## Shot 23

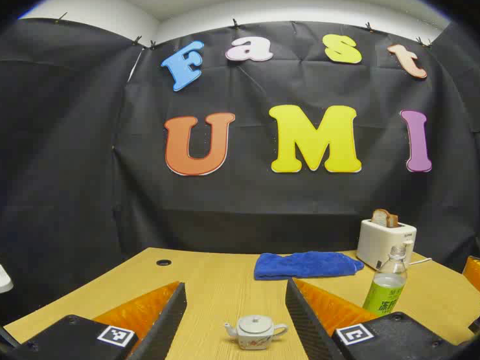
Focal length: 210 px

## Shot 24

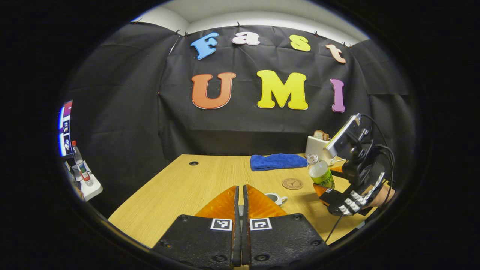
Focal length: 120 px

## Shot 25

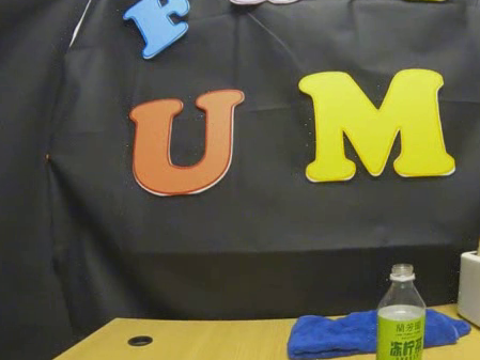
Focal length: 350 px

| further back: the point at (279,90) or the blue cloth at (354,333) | The point at (279,90) |
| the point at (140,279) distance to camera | 79.8 cm |
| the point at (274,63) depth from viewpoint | 82.5 cm |
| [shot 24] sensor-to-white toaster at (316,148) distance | 57.1 cm |
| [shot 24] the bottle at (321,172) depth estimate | 21.8 cm |
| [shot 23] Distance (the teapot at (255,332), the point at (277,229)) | 50.4 cm |
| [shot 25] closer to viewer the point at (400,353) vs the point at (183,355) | The point at (400,353) |
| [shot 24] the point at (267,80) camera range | 67.8 cm |
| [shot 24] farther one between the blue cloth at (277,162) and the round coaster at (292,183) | The blue cloth |
